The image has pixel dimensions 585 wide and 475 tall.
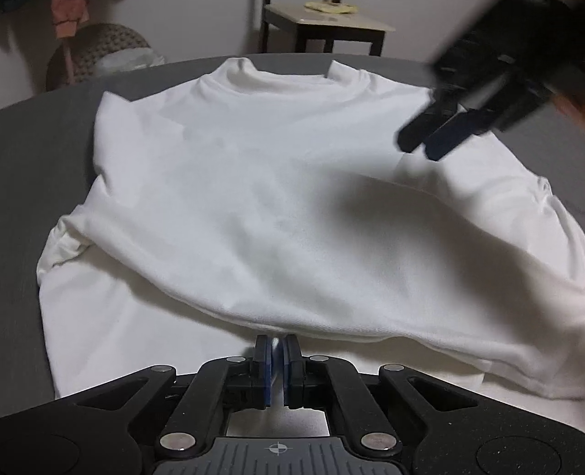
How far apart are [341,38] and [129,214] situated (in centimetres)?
117.9

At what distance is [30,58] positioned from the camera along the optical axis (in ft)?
3.121

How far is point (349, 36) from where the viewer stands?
108.7cm

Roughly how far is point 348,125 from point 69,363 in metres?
0.278

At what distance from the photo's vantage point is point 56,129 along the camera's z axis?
0.264 meters

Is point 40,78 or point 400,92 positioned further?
point 40,78

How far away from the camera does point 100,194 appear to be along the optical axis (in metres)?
0.187

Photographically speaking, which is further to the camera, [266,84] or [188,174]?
[266,84]

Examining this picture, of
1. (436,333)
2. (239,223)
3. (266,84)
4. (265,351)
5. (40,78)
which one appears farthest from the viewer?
(40,78)

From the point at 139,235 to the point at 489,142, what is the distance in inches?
13.79

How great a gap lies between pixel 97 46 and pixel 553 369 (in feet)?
5.245

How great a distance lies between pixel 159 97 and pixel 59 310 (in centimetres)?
23.8

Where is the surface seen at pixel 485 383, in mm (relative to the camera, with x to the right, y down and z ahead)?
(103, 75, 148)

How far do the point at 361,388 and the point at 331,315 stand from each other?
0.243 ft

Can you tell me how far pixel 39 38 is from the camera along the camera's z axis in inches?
35.63

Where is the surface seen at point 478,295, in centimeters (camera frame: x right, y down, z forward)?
(10.9, 3.2, 17.8)

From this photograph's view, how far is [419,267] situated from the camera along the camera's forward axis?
185mm

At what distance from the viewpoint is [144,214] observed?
19.0 cm

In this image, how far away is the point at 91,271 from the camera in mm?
160

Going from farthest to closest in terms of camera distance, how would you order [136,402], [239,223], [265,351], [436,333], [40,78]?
1. [40,78]
2. [239,223]
3. [436,333]
4. [265,351]
5. [136,402]

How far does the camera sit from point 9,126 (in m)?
0.274

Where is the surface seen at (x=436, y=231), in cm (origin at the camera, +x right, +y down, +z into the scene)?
(9.1, -0.5, 20.4)

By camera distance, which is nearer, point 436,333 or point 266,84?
point 436,333
